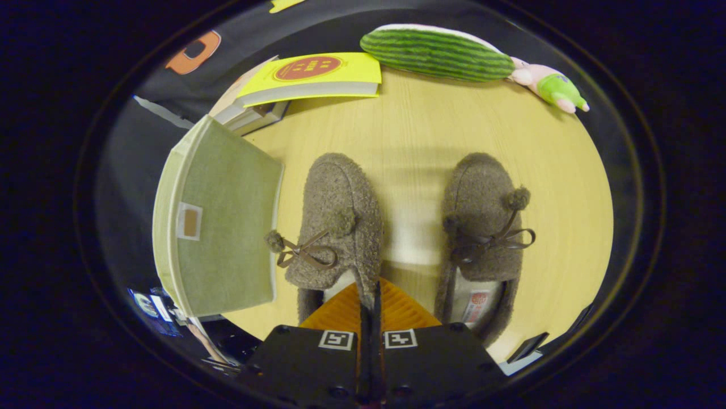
farther one between pixel 393,264 and pixel 396,302: Pixel 393,264
pixel 410,101 compared to pixel 316,232, nearer: Pixel 316,232
pixel 437,96 distance to camera: 23.9 cm
estimated depth of pixel 350,245: 12.6 cm
lens-to-pixel 286,137 distance: 29.3 cm
